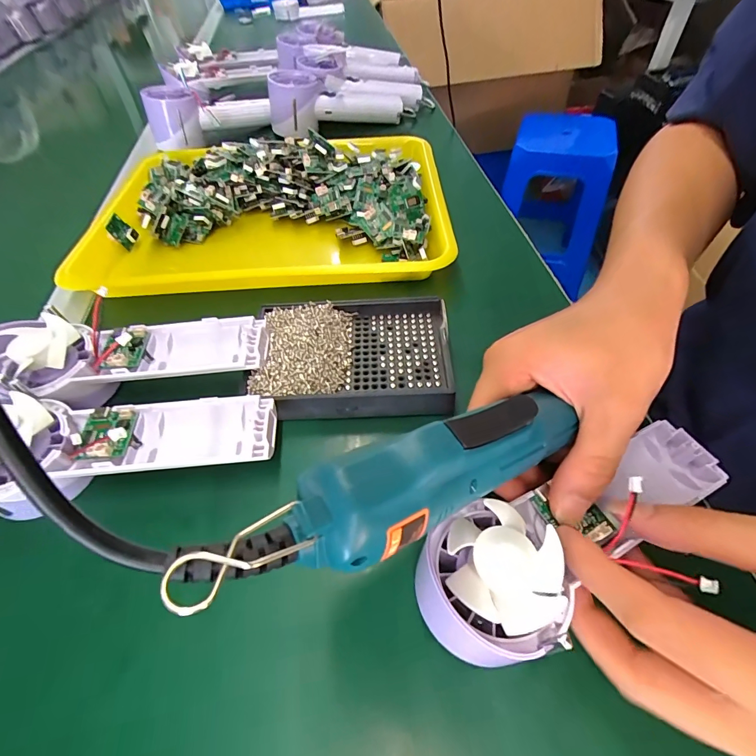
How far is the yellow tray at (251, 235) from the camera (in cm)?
40.1
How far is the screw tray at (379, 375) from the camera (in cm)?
27.5
